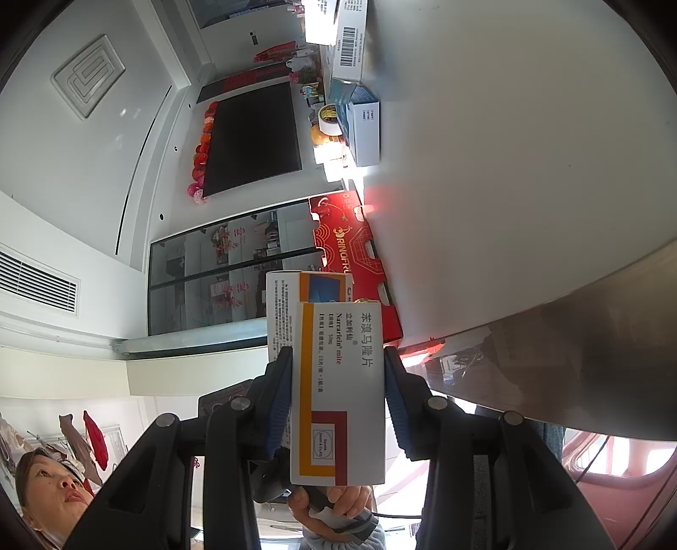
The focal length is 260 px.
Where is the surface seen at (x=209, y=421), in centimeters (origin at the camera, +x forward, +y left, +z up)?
(6.4, 3.9, -4.1)

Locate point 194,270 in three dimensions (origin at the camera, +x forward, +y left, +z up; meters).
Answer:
(2.021, 1.252, 0.124)

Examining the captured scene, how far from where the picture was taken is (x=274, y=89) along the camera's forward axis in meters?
2.737

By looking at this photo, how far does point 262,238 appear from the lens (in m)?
2.012

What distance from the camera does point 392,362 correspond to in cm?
9.9

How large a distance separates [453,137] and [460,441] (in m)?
0.130

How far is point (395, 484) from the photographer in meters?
1.459

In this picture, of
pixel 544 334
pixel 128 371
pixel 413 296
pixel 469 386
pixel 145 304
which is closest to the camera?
pixel 544 334

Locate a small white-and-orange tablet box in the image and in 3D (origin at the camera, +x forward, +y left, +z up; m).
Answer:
(342, 392), at (0.096, -0.002, -0.042)

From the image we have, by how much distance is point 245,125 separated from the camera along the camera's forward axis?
8.331ft

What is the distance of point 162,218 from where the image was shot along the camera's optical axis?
225.6 cm

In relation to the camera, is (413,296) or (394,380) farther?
(413,296)

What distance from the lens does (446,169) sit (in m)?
0.125

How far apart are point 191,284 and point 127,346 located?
31.30 inches

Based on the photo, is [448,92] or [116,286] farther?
[116,286]

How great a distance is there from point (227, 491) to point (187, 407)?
7.574 ft

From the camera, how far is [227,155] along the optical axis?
95.16 inches

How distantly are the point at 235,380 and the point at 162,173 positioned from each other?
2493 millimetres
